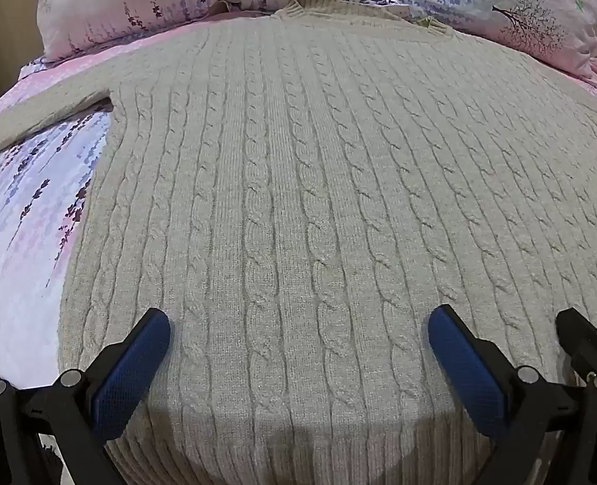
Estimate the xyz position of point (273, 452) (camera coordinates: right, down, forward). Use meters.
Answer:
(-0.008, 0.068, 0.084)

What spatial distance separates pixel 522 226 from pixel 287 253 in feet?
0.391

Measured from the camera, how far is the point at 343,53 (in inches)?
9.29

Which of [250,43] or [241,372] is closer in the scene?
[241,372]

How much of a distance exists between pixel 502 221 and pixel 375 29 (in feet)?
0.925

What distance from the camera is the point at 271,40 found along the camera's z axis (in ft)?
0.826

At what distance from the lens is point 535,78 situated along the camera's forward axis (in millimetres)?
246

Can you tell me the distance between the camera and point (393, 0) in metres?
0.304

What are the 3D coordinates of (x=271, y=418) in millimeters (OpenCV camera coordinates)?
(-9, 57, 89)

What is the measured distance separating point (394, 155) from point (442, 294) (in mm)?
80

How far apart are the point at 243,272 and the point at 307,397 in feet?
0.172

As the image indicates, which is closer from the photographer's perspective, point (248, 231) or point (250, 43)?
point (248, 231)

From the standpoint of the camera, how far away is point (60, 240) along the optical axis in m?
0.137

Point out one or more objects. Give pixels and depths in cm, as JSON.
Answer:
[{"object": "sweater", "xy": [301, 197], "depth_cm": 13.9}]

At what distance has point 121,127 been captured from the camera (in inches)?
6.82

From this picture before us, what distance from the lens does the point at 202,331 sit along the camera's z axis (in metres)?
0.105

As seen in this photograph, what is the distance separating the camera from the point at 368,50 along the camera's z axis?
0.244 m

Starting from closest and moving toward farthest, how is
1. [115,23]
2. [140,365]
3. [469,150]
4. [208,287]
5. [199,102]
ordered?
[140,365], [208,287], [469,150], [199,102], [115,23]
